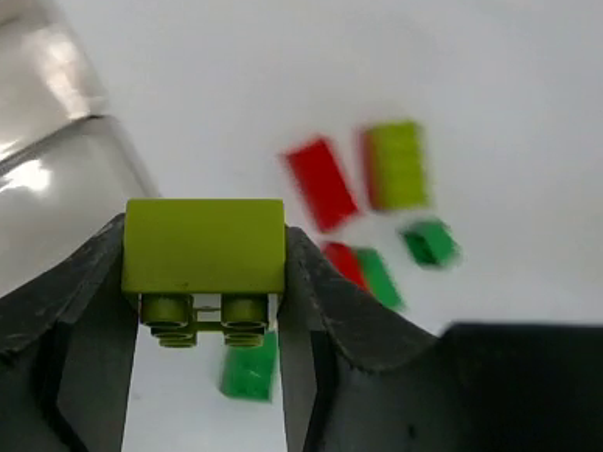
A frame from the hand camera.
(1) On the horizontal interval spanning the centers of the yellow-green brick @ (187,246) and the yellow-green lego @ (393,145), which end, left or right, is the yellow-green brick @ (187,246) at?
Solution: Left.
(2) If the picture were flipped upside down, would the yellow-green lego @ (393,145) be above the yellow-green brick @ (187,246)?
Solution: No.
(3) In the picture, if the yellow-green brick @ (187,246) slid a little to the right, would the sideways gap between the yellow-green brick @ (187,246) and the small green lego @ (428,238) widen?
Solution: No.
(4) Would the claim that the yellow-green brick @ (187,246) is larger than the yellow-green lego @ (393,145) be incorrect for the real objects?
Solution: Yes.
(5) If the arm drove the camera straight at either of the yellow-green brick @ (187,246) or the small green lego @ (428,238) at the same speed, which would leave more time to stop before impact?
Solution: The small green lego.
